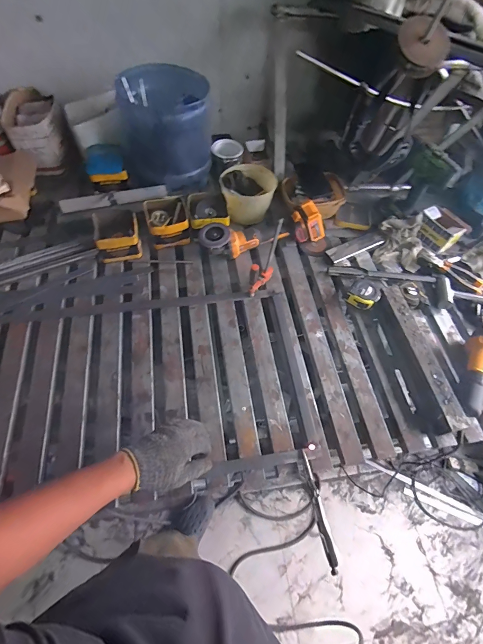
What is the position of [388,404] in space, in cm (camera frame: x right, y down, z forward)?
(36.1, 20.2, 78.2)

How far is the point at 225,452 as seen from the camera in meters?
0.706

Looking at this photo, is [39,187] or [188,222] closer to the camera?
[188,222]

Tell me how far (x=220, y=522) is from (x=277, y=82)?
160.8 centimetres

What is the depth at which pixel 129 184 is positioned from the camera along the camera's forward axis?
102.0 cm

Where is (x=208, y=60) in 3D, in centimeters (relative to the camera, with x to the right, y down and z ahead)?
(-11.4, -90.4, 110.3)

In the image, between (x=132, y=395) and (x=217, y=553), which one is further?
(x=217, y=553)

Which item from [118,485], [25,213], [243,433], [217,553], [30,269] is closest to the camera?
[118,485]

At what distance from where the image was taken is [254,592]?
1219 mm

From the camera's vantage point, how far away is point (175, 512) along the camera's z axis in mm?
1325

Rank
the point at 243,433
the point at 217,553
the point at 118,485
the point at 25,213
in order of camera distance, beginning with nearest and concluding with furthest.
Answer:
1. the point at 118,485
2. the point at 243,433
3. the point at 25,213
4. the point at 217,553

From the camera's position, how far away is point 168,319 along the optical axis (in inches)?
33.51

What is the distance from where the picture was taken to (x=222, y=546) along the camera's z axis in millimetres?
1290

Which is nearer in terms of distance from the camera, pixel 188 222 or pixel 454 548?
pixel 188 222

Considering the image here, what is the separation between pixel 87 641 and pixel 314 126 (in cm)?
147.8

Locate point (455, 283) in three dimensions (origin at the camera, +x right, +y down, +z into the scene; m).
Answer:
(0.632, -0.114, 0.943)

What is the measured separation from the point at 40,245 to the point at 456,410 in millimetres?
1181

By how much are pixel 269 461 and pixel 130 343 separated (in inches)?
17.18

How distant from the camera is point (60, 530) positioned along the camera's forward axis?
433 mm

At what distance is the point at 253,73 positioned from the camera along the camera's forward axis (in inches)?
45.40

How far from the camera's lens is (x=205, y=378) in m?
0.774

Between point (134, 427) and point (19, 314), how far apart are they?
43.8 cm

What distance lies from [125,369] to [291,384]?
40.4 cm
